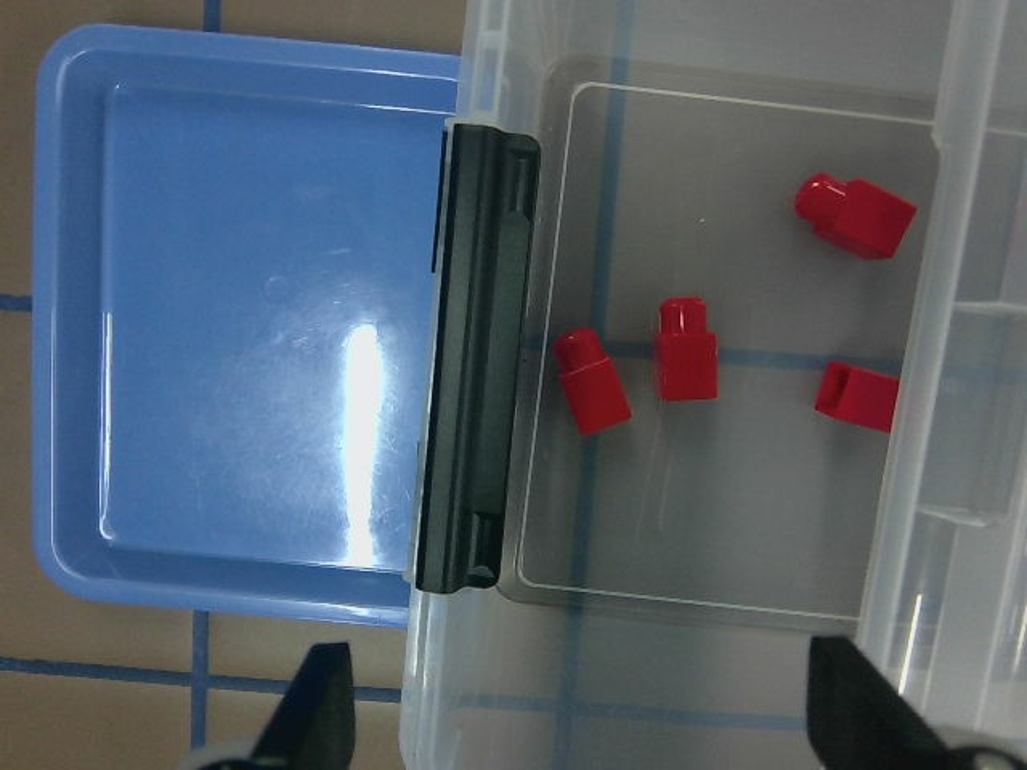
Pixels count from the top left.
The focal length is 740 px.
**Question:** teleop here, will the red block at (591, 382) fit between the pads at 1 cm open?
[a] No
[b] Yes
**Answer:** a

**Question:** What is the depth value of the red block at (591, 382)?
[a] 41.7 cm
[b] 87.4 cm
[c] 19.9 cm
**Answer:** a

**Question:** Before I go further, how long is the red block at (591, 382)?
[a] 1.6 cm
[b] 3.1 cm
[c] 0.9 cm
[d] 5.8 cm
**Answer:** d

